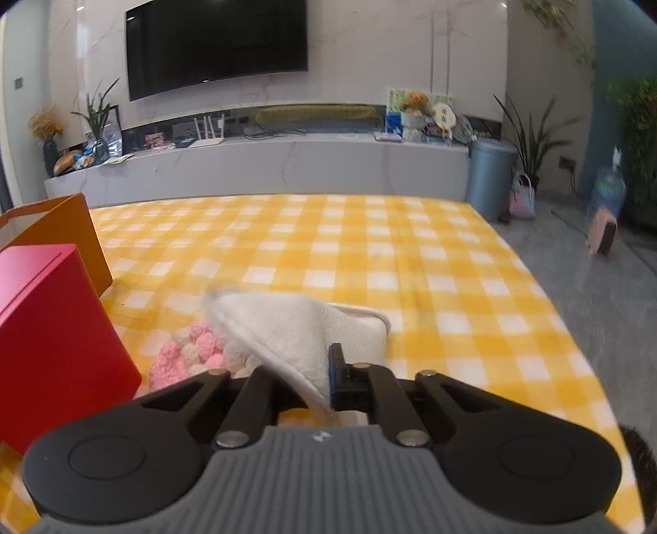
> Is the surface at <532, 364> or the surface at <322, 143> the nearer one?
the surface at <532, 364>
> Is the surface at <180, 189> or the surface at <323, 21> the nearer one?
the surface at <323, 21>
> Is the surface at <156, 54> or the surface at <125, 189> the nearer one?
the surface at <156, 54>
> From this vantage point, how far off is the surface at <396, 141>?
1.45 m
